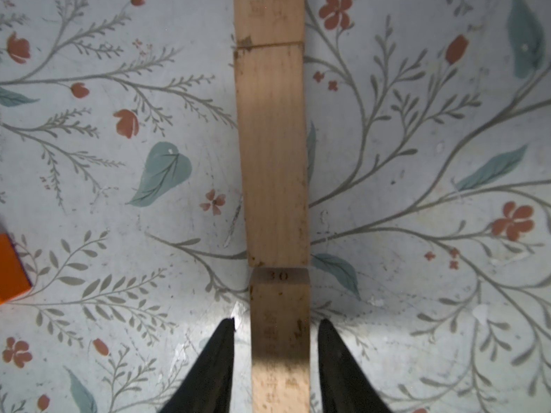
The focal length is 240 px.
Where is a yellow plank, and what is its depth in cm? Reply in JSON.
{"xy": [268, 13], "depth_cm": 7.9}
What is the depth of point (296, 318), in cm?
9.2
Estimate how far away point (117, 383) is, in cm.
12.3
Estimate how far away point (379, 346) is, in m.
0.109
